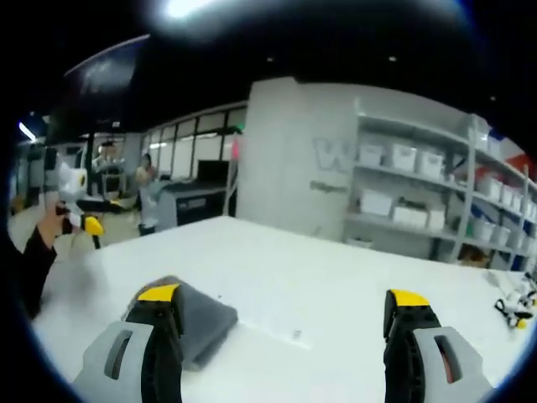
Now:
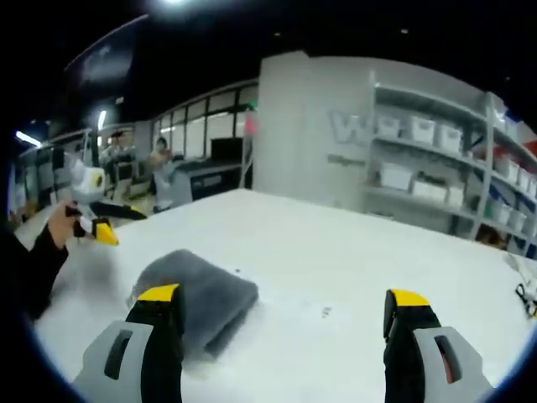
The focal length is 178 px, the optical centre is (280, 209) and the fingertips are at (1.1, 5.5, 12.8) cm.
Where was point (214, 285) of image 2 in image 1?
[200, 306]
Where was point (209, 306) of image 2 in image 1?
[196, 323]
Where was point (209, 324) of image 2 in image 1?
[197, 338]
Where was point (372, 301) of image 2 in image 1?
[350, 326]
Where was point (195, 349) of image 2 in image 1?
[185, 360]
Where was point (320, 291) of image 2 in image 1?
[298, 317]
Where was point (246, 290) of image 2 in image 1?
[227, 312]
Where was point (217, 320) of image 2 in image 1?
[204, 336]
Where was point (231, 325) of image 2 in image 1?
[215, 342]
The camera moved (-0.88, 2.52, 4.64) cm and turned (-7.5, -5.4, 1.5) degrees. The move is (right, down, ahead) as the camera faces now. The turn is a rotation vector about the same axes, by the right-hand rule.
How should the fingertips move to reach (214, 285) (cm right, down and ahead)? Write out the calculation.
In image 1: (200, 306)
Lens distortion: too large to triangulate
Depth ≈ 24.1 cm
Right of the camera ≈ -10.0 cm
Down from the camera ≈ 11.6 cm
From the fingertips = (right, down, depth) - fingertips = (-10.0, 11.6, 24.1) - (1.1, 5.5, 12.8) = (-11.1, 6.1, 11.3) cm
Between the fingers? no
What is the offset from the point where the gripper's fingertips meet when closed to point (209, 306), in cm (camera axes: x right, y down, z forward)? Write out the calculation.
In image 1: (196, 323)
Lens distortion: too large to triangulate
Depth ≈ 20.5 cm
Right of the camera ≈ -9.8 cm
Down from the camera ≈ 13.4 cm
From the fingertips = (right, down, depth) - fingertips = (-9.8, 13.4, 20.5) - (1.1, 5.5, 12.8) = (-10.9, 7.9, 7.7) cm
Between the fingers? no
